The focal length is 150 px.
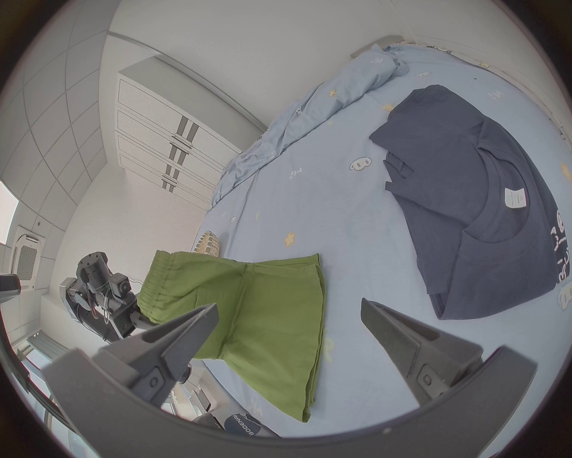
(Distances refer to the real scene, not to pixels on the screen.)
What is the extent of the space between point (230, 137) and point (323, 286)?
1.508 m

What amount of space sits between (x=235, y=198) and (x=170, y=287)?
0.720 m

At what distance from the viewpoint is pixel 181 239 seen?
252.3 centimetres

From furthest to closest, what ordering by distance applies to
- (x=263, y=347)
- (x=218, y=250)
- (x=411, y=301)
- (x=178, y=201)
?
(x=178, y=201) → (x=218, y=250) → (x=263, y=347) → (x=411, y=301)

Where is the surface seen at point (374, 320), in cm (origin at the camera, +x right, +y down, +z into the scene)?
(4.9, 4.9, 7.0)

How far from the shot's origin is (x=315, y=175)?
16.07 inches

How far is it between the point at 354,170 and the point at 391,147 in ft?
0.313

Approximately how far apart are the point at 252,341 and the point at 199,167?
6.058 feet

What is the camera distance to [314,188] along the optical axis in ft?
1.267

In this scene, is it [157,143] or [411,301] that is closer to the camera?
[411,301]

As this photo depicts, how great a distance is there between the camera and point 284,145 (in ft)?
2.087

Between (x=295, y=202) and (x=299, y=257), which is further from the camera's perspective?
(x=295, y=202)

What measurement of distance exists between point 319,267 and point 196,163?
1.835 metres

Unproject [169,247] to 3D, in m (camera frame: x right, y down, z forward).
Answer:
(-2.174, 0.322, 2.482)

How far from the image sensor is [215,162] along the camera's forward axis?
1497 millimetres

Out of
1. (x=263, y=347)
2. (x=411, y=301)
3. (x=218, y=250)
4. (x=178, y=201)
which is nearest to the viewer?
(x=411, y=301)

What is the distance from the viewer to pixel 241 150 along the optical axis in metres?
1.334

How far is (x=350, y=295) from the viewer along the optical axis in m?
0.212

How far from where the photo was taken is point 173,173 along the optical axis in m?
1.686

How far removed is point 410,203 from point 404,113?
0.242m

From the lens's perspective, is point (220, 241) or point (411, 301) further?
point (220, 241)

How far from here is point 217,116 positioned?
1204 mm

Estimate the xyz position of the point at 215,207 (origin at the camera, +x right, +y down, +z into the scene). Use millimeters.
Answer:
(-575, -182, 1202)
